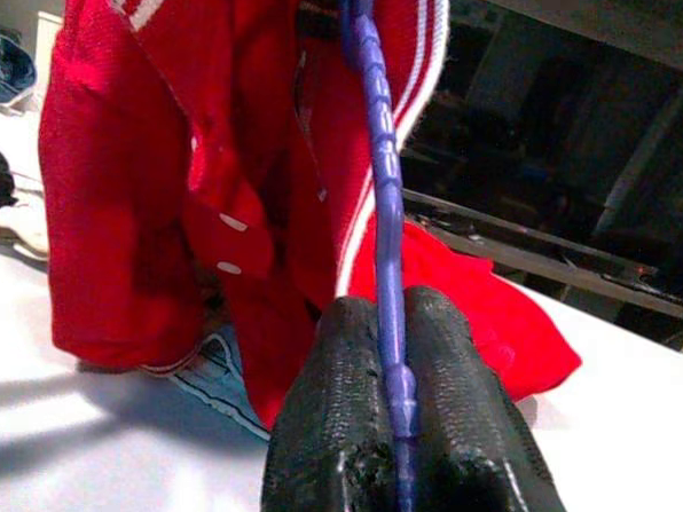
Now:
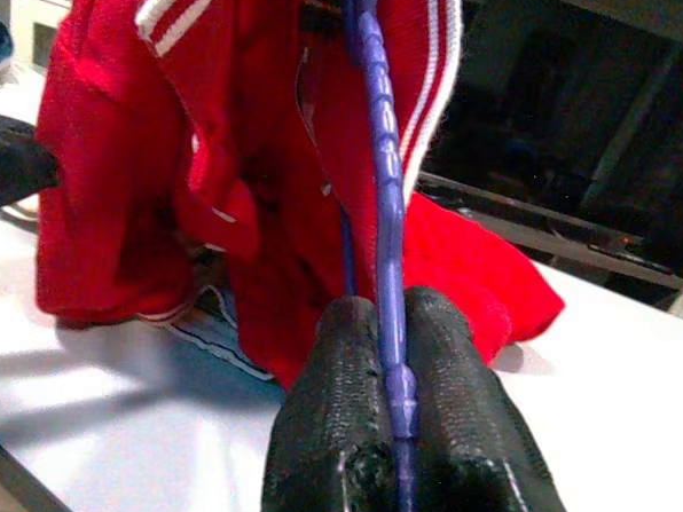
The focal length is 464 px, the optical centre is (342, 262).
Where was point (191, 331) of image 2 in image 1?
[197, 384]
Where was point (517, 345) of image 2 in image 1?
[533, 397]
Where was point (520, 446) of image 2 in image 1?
on the gripper
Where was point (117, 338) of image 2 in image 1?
[121, 391]
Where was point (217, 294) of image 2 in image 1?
[223, 344]
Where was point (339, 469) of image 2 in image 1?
on the gripper
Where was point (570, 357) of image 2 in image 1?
[586, 408]
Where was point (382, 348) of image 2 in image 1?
on the gripper
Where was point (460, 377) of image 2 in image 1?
on the gripper
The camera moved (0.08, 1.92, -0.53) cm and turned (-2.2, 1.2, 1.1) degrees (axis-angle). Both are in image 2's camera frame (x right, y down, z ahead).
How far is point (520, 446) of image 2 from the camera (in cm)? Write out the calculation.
In image 1: it moves with the camera, so can't triangulate
Depth by eye ≈ 5.8 cm
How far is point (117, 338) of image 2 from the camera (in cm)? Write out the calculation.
In image 1: (121, 391)
Lens distortion: small
Without the rotation = (121, 391) rotated by (2.2, -1.2, -1.1) degrees = (114, 377)
Disparity in y = 377 − 338 = 39 px
Pixels from centre = 377 − 262 = 115 px
Depth = (focal length × move down − pixels from centre × move ahead) / disparity = (464 × 1.92 − 115 × (-0.53)) / 39 = (890.88 − (-60.95)) / 39 = 951.83 / 39 = 24.4 cm
